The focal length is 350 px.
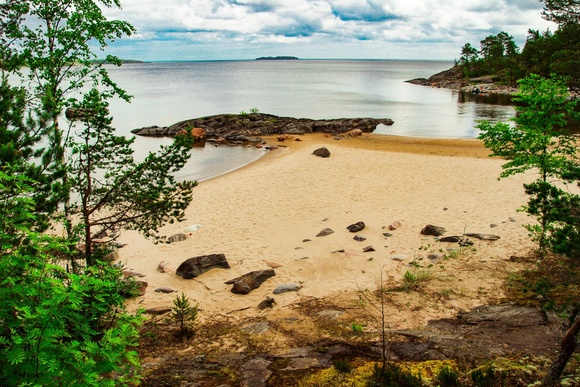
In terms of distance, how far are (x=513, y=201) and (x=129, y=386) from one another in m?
16.6

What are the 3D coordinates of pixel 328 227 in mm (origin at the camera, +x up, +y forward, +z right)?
(-1367, 14227, 1557)

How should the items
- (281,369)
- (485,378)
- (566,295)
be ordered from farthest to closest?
1. (566,295)
2. (281,369)
3. (485,378)

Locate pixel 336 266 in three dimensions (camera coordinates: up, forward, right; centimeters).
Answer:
(-235, 1117, 148)

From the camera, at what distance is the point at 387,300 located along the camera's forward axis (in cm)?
898

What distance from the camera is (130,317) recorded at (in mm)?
4008

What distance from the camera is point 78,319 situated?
371 cm

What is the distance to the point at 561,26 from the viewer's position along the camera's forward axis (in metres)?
10.9

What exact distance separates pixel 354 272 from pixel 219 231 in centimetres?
611

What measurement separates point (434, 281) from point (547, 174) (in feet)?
23.2

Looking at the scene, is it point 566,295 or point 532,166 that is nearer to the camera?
point 566,295

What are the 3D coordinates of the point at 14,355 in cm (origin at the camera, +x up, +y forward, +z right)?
(-138, 298, -236)

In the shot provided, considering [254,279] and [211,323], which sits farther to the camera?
[254,279]

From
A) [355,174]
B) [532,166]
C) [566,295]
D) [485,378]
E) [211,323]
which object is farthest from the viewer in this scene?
[355,174]

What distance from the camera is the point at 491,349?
596 centimetres

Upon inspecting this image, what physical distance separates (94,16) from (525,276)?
12.4m

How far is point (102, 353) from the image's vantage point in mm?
3404

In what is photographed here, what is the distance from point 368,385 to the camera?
16.5ft

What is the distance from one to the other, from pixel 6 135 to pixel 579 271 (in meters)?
10.0

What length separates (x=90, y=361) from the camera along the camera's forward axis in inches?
128

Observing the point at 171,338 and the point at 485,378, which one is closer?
the point at 485,378

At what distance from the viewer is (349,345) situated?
654 cm

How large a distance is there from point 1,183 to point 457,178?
20.4m
